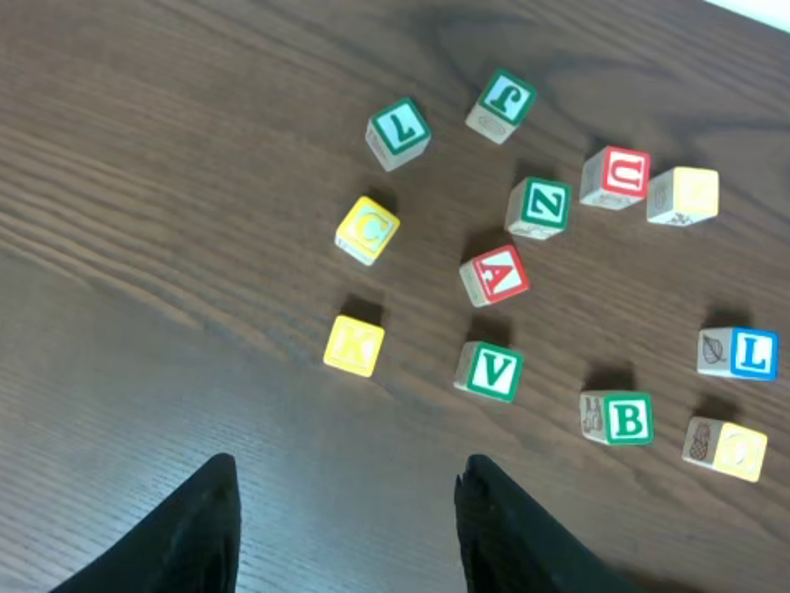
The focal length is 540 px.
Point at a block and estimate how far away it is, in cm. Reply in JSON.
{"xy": [397, 129], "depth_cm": 33.5}
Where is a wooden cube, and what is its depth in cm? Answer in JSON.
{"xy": [507, 99], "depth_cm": 34.1}
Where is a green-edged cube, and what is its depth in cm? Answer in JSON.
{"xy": [489, 363], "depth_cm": 32.3}
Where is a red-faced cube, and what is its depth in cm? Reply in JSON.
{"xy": [496, 280], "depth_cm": 32.9}
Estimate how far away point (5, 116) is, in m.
0.354
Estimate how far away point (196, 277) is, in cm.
34.9
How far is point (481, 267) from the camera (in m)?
0.329
